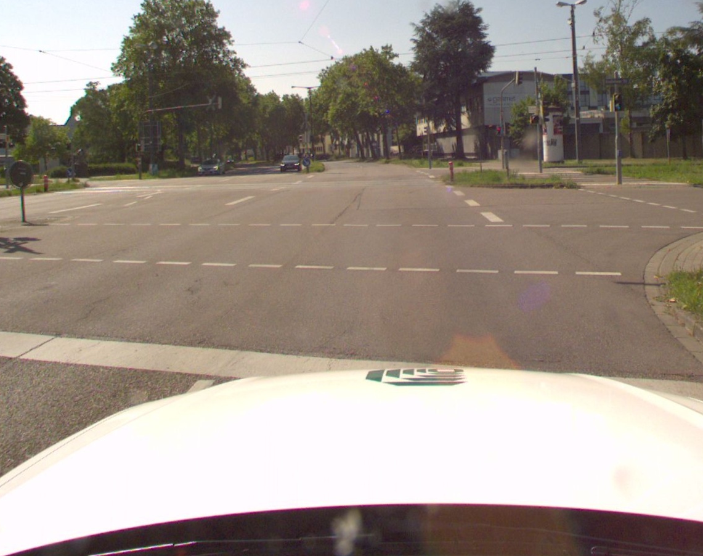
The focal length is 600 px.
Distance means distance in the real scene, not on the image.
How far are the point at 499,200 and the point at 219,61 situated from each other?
52.9 metres

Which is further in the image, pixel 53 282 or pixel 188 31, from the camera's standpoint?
pixel 188 31

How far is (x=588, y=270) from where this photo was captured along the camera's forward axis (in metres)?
6.93

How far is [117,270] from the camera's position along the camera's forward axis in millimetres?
8278

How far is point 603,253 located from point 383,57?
55.9 meters

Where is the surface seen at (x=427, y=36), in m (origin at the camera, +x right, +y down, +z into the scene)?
(8.39, -26.25, 62.58)

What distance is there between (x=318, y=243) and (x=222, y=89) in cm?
5593

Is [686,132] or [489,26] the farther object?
[489,26]

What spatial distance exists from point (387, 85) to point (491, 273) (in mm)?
54885

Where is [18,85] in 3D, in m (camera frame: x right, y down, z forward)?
(-33.38, -19.11, 60.78)

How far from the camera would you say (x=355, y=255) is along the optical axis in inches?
339

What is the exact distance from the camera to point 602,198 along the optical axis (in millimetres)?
15022

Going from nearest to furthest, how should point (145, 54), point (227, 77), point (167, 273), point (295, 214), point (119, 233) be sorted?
point (167, 273)
point (119, 233)
point (295, 214)
point (145, 54)
point (227, 77)

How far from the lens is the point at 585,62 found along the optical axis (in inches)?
1687

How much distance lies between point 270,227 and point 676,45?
127 feet

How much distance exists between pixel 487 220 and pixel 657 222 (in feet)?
10.3

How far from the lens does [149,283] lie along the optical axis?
24.3 feet

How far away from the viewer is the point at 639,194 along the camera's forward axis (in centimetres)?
1551

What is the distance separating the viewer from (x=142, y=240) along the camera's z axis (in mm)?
10977

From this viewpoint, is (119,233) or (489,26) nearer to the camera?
(119,233)

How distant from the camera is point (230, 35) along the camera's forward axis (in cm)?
5970

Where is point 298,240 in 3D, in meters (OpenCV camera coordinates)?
(-0.85, -0.62, 10.10)

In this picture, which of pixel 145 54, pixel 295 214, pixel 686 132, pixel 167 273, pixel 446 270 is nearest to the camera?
pixel 446 270
